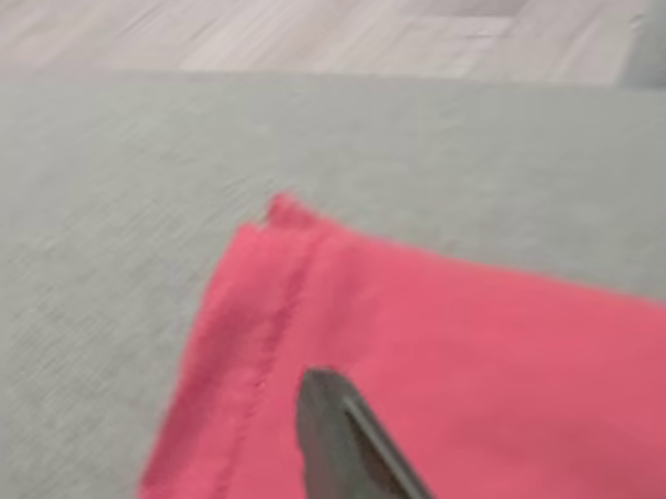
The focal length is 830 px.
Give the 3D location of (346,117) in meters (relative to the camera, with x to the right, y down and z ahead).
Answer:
(0.004, -0.050, 0.338)

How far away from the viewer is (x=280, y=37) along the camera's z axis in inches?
50.09

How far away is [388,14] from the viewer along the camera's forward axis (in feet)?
4.15

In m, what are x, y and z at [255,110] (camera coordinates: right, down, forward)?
(-0.033, -0.057, 0.353)

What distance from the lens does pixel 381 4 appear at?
4.254ft

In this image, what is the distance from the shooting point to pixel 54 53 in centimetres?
140.6

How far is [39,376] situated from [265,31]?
113.5 centimetres

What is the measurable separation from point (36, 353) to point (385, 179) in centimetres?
12.7

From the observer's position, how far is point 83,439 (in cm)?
20.4

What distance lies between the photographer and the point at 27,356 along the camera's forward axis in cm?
23.4

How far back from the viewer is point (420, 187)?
0.916 feet

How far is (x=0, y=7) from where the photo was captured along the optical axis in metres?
1.65

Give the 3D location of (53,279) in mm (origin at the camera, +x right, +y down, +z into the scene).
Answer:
(-91, 9, 264)

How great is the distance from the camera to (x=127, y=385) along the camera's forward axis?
0.22m
